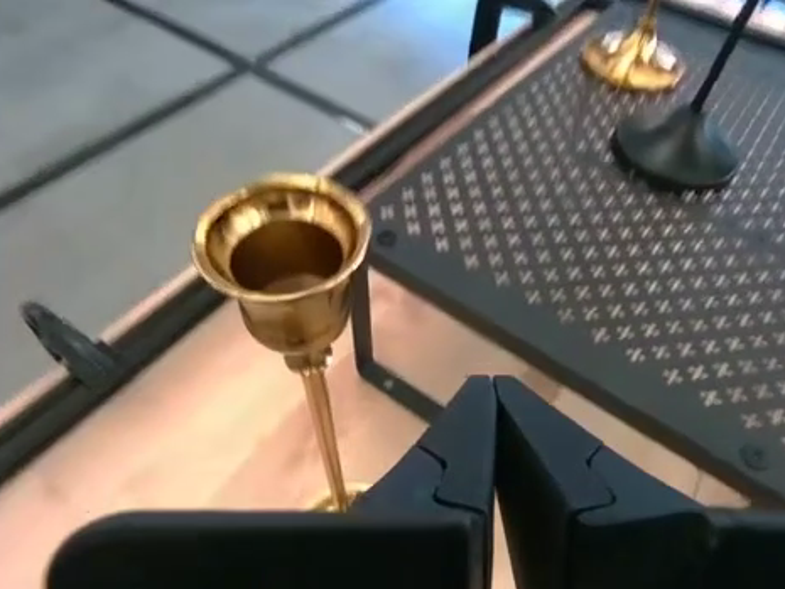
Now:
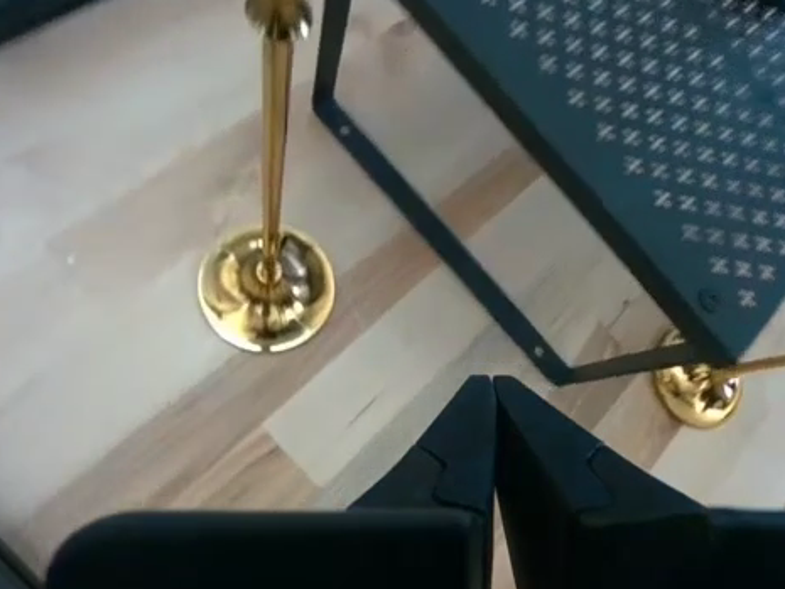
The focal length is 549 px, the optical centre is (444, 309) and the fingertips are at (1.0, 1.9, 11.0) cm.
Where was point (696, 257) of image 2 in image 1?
[725, 419]
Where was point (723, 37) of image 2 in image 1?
[676, 226]
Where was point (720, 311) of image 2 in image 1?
[769, 465]
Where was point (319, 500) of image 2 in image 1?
out of view
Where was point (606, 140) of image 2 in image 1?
[604, 342]
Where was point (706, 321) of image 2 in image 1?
[760, 479]
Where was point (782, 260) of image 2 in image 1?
out of view
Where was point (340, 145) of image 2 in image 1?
[387, 397]
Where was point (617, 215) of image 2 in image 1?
[637, 405]
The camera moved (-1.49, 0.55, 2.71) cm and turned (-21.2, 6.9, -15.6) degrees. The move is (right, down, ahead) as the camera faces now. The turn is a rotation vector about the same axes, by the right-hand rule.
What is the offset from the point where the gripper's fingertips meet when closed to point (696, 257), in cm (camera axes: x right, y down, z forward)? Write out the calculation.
Same point in image 1: (725, 419)
Lens distortion: small
Corrected for the turn = (725, 419) rotated by (21.2, -6.9, 15.6) degrees = (630, 273)
Disparity in x = 630 − 696 = -66 px
Pixels from centre = 630 − 444 = 186 px
Depth = (focal length × move right − pixels from centre × move ahead) ÷ disparity = (549 × (-1.49) − 186 × 2.71) ÷ (-66) = (-818.01 − 504.06) ÷ (-66) = -1322.07 ÷ (-66) = 20.0 cm
Right of the camera = (x − centre x) × depth ÷ focal length = (696 − 444) × 20.0 ÷ 549 = 9.2 cm
Down from the camera = (y − centre y) × depth ÷ focal length = (257 − 309) × 20.0 ÷ 549 = -1.9 cm
From the fingertips = (right, down, depth) − fingertips = (9.2, -1.9, 20.0) − (1.0, 1.9, 11.0) = (8.2, -3.8, 9.0) cm
Between the fingers? no
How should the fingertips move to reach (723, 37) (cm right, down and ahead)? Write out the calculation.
Same point in image 1: (676, 226)
Lens distortion: small
Corrected for the turn = (676, 226) rotated by (21.2, -6.9, 15.6) degrees = (665, 73)
Disparity in x = 665 − 723 = -58 px
Pixels from centre = 665 − 444 = 221 px
Depth = (focal length × move right − pixels from centre × move ahead) ÷ disparity = (549 × (-1.49) − 221 × 2.71) ÷ (-58) = (-818.01 − 598.91) ÷ (-58) = -1416.92 ÷ (-58) = 24.4 cm
Right of the camera ≈ 12.5 cm
Down from the camera ≈ -12.2 cm
From the fingertips = (right, down, depth) − fingertips = (12.5, -12.2, 24.4) − (1.0, 1.9, 11.0) = (11.5, -14.1, 13.4) cm
Between the fingers? no
